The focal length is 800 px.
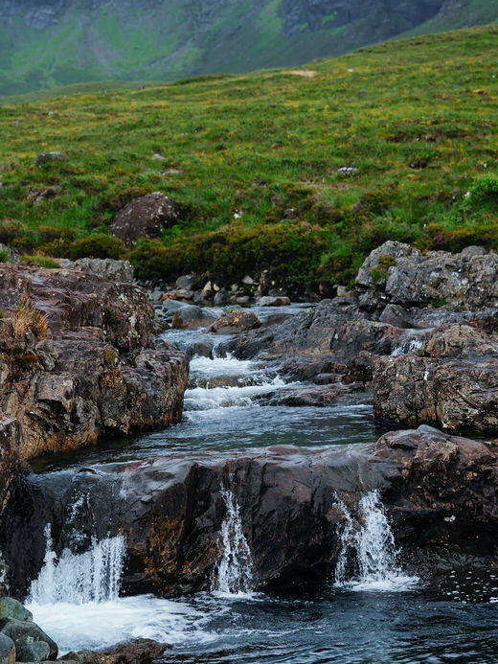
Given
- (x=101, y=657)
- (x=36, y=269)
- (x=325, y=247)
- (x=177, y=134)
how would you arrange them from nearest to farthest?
(x=101, y=657) < (x=36, y=269) < (x=325, y=247) < (x=177, y=134)

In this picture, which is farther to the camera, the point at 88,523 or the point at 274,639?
the point at 88,523

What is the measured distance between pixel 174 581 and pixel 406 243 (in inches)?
1022

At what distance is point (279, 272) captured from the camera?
3774 centimetres

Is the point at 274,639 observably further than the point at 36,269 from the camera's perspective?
No

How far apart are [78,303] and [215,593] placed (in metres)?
10.5

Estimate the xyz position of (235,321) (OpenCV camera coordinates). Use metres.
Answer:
(-0.51, -0.39, 29.27)

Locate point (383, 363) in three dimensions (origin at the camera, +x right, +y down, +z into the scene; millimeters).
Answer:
(3383, 793, 20065)

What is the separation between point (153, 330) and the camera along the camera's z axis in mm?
26490

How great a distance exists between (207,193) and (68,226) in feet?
28.4

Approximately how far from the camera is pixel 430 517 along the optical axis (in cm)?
1375

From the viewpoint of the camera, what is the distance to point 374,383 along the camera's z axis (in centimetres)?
1999

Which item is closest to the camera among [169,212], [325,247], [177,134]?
[325,247]

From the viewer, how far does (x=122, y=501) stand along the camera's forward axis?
44.4 ft

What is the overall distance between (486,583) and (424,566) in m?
1.13

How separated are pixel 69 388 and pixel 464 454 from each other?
27.8ft

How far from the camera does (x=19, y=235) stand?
42256mm

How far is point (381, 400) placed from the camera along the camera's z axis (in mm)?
19481

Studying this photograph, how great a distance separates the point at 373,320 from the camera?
87.4 ft

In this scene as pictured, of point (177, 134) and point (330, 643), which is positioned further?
point (177, 134)

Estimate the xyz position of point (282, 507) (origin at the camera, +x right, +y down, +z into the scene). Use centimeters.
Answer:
(56, 296, 1348)

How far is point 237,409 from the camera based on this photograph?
21202 millimetres

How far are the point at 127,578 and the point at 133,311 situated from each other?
11.8 meters
